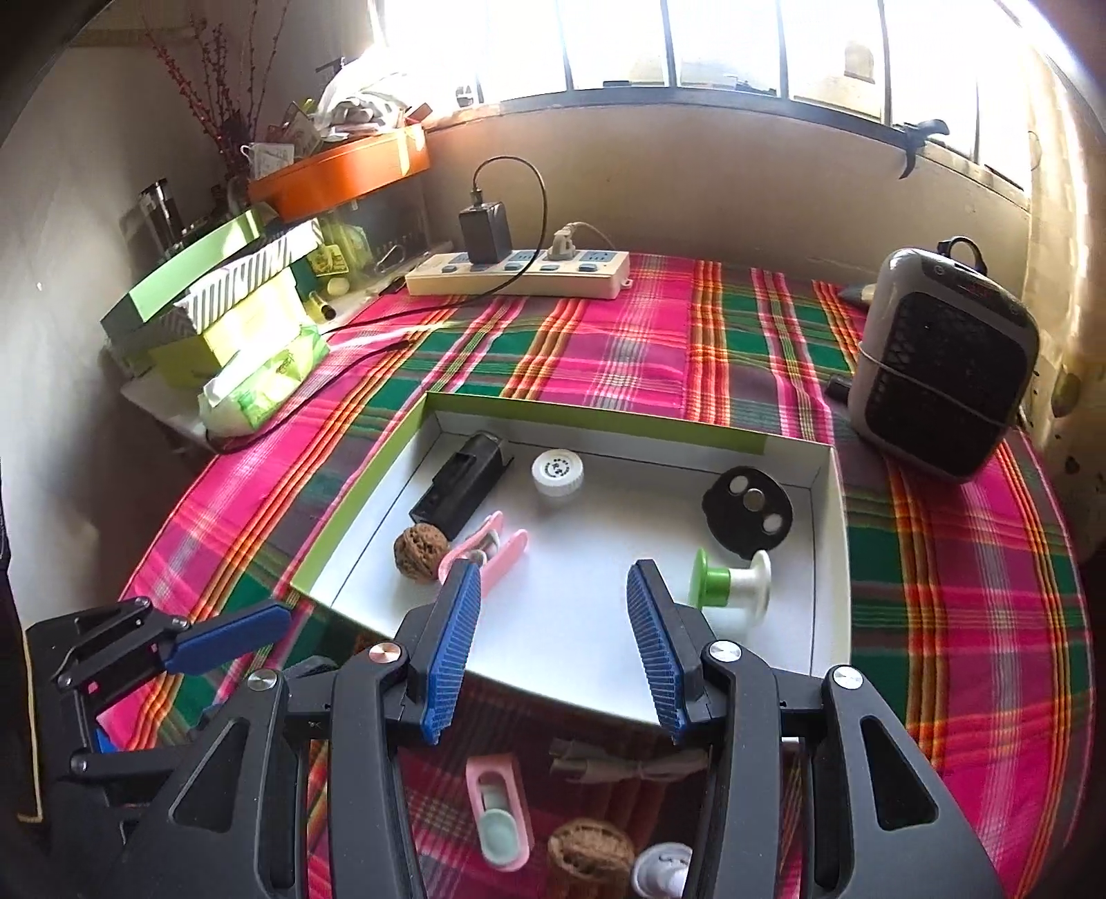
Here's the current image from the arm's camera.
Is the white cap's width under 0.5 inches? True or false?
False
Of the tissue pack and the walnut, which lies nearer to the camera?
walnut
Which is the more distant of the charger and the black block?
charger
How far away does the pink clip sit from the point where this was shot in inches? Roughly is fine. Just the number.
8
